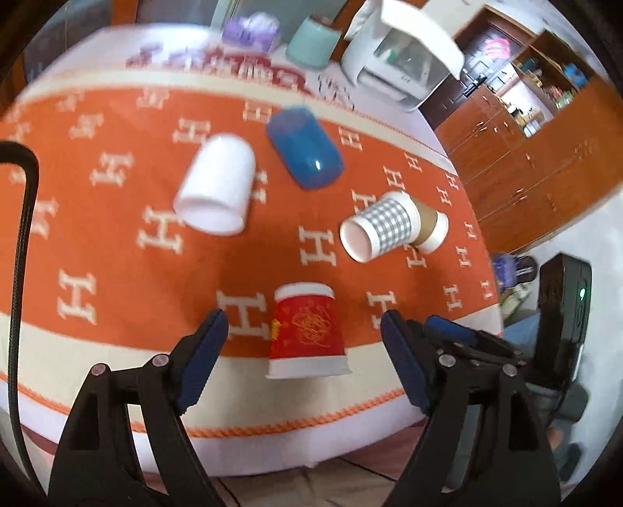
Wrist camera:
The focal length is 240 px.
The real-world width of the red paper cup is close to 2 inches.
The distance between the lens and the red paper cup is 7 inches.
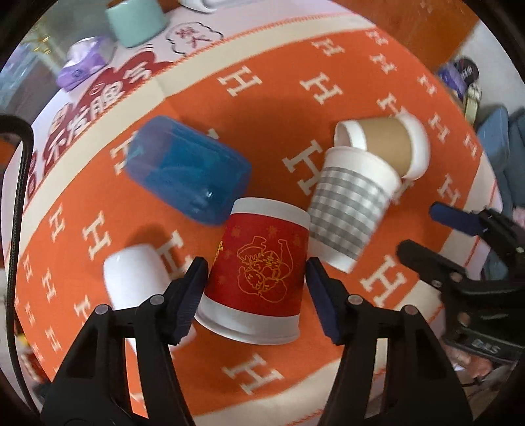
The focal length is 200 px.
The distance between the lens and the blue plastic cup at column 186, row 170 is 6 inches.
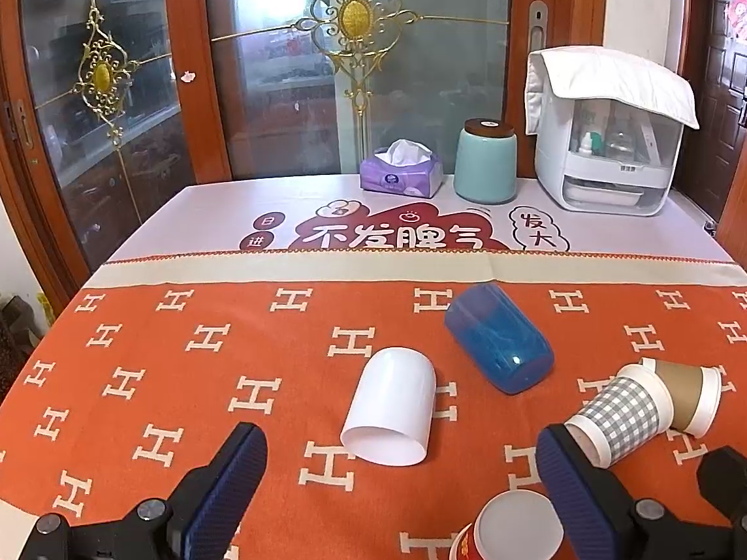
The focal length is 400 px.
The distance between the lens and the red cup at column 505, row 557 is 8 inches.
